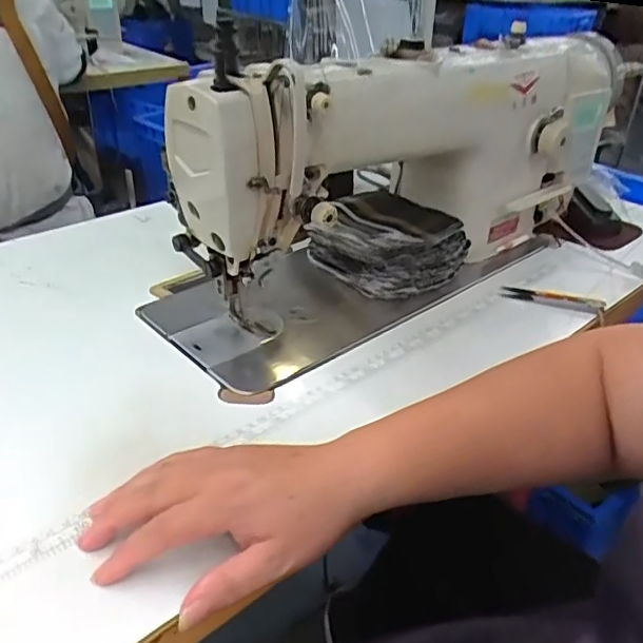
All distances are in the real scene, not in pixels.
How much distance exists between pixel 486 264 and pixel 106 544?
51.8 cm

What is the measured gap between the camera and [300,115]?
1.415ft

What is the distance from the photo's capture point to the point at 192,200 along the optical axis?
1.624 feet

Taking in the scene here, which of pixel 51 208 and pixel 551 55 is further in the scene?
pixel 51 208

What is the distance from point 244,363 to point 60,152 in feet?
2.39

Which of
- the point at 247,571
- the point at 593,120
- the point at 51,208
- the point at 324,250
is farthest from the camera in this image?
the point at 51,208

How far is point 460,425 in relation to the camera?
1.313ft

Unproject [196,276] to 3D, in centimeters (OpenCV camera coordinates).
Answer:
(-13.1, -4.7, 64.7)

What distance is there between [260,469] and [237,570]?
0.06 m

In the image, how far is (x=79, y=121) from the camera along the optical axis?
4.697ft

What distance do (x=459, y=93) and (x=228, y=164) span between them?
0.896 ft

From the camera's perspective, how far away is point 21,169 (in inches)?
39.94

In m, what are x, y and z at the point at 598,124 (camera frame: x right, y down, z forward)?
(0.338, -0.240, 0.752)

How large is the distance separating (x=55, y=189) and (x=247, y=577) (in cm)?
91.6

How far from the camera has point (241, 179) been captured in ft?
1.50

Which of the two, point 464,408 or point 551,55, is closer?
point 464,408

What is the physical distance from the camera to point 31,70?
0.95 meters

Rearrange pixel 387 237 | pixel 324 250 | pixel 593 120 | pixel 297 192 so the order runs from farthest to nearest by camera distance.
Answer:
pixel 593 120
pixel 324 250
pixel 387 237
pixel 297 192

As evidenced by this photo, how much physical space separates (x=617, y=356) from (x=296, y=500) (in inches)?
9.20

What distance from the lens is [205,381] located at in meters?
0.52

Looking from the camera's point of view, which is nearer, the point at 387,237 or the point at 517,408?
the point at 517,408

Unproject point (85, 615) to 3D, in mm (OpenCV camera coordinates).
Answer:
(-128, 160, 336)

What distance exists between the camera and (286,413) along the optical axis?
48.0cm
